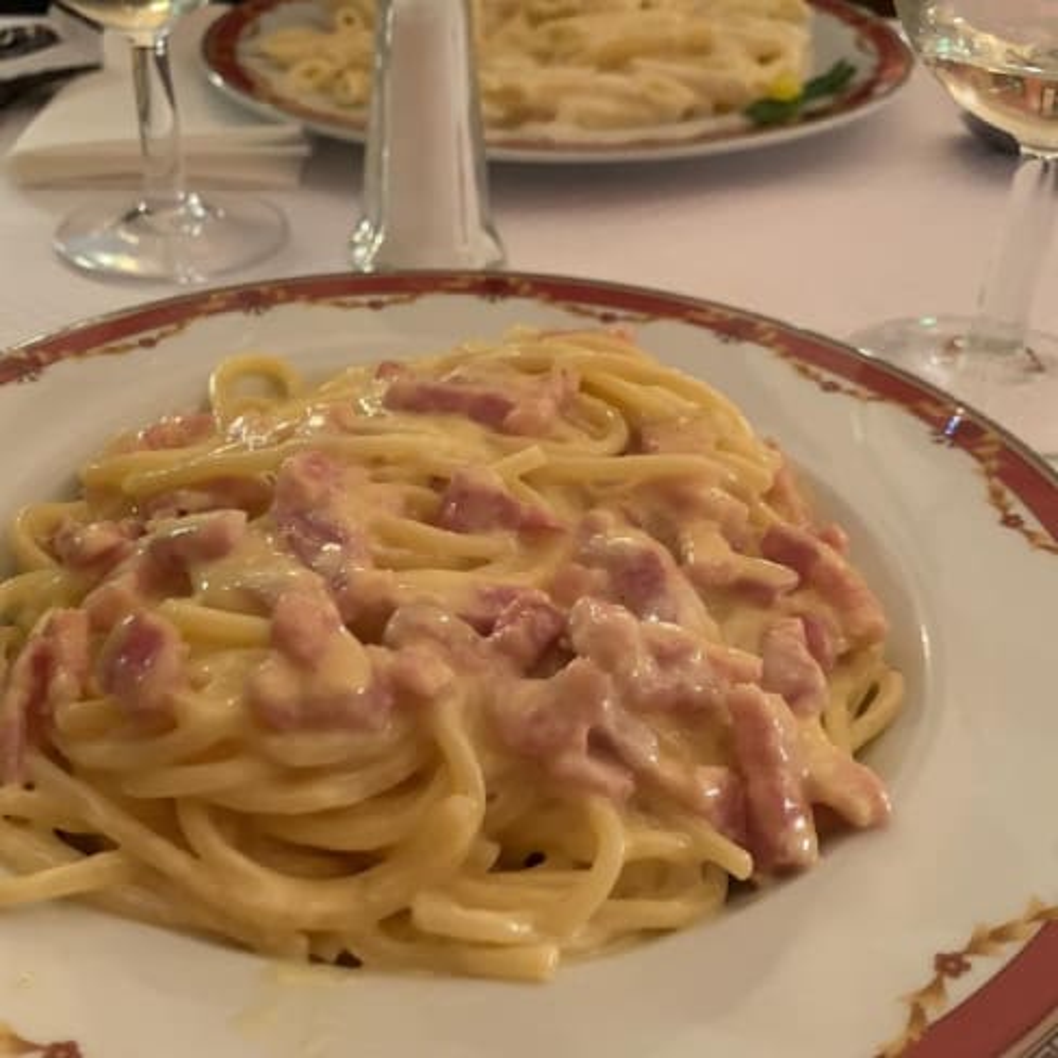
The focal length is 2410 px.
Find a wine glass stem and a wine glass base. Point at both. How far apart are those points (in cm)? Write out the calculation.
Wine glass stem: at (157, 124), depth ≈ 72.2 cm
Wine glass base: at (172, 237), depth ≈ 71.9 cm
Offset in the image plane ≈ 3.4 cm
Depth offset = 72.2 - 71.9 = 0.3 cm
Total distance = √(offset in the image plane² + depth offset²) = √(3.4² + 0.3²) = 3.4 cm
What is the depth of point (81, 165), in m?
0.754
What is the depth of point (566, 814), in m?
0.506
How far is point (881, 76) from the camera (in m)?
0.809
